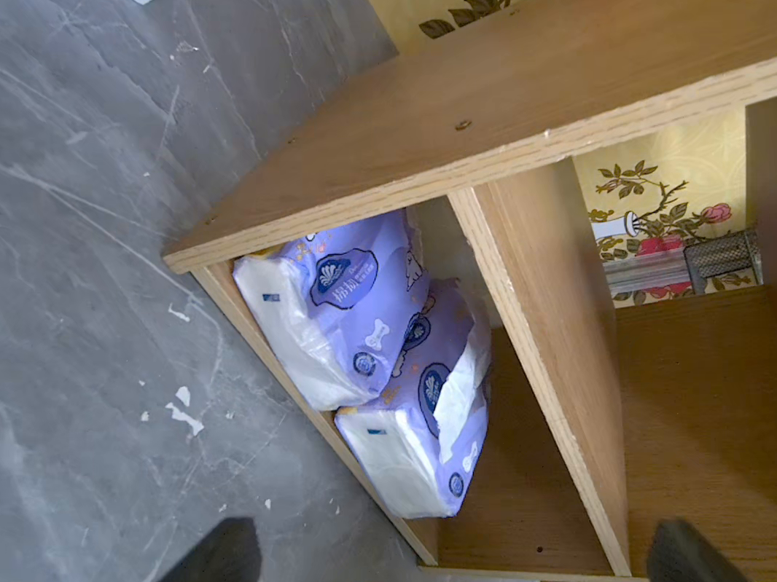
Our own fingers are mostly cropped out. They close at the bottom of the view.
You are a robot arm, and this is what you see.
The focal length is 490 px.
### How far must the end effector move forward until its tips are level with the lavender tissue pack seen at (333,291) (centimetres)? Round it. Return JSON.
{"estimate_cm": 17}

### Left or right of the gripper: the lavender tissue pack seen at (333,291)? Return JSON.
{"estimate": "left"}

